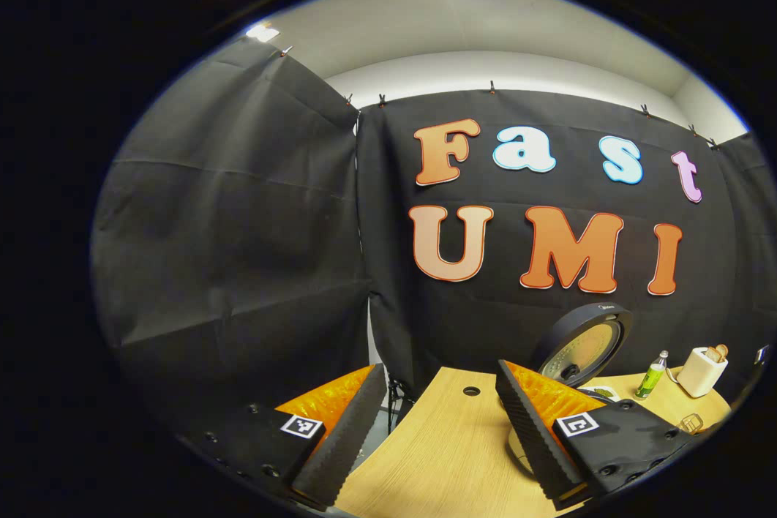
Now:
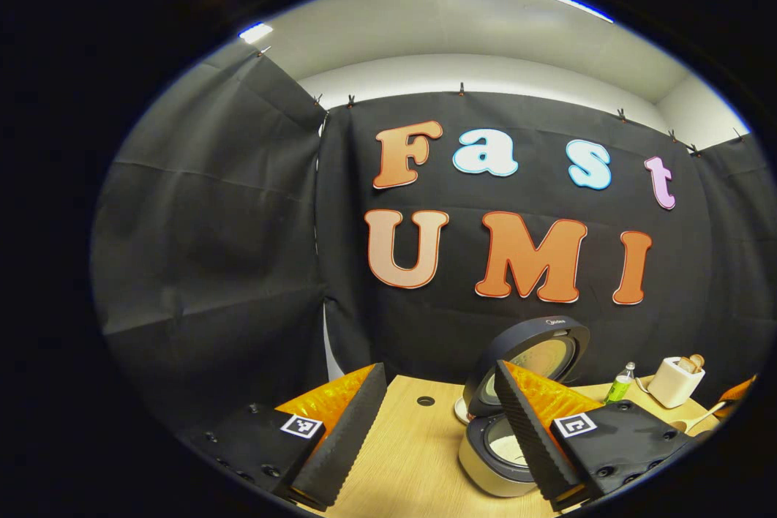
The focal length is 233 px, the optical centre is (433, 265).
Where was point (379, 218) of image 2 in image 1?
[424, 214]
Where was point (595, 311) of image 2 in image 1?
[631, 301]
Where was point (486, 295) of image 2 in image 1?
[531, 286]
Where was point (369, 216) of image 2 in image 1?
[413, 212]
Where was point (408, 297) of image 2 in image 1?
[453, 290]
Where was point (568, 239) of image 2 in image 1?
[606, 232]
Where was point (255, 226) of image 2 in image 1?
[301, 224]
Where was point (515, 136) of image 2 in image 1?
[550, 133]
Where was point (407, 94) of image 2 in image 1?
[439, 92]
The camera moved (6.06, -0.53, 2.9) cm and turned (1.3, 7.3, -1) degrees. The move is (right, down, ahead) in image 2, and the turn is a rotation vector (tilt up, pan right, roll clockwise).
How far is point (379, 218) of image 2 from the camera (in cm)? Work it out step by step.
Same point in image 1: (424, 214)
Lens distortion: too large to triangulate
Depth ~ 86.8 cm
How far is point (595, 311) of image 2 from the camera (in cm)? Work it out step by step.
Same point in image 1: (631, 301)
Lens distortion: too large to triangulate
Depth ~ 69.3 cm
